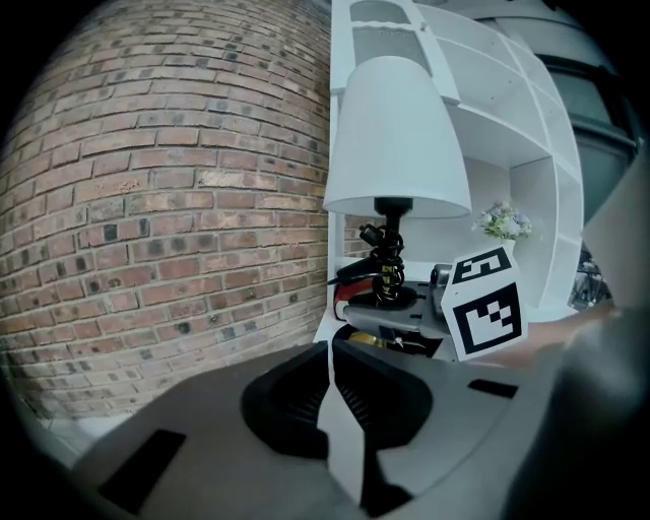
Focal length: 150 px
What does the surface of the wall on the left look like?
It is made of reddish-brown bricks with pale mortar lines and scattered dark patches.
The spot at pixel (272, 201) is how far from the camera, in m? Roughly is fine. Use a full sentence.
In this image, the depth of the spot at pixel (272, 201) is roughly 0.46 m.
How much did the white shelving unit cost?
Can't tell from the photo.
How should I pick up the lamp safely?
Hold it by its sturdy base or stem rather than the shade, and keep the cord from snagging.
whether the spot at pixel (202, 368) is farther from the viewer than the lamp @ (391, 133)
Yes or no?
yes
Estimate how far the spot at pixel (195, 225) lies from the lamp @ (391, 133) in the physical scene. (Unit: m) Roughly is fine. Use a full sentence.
The real-world distance between the lamp @ (391, 133) and the spot at pixel (195, 225) is approximately 0.46 m.
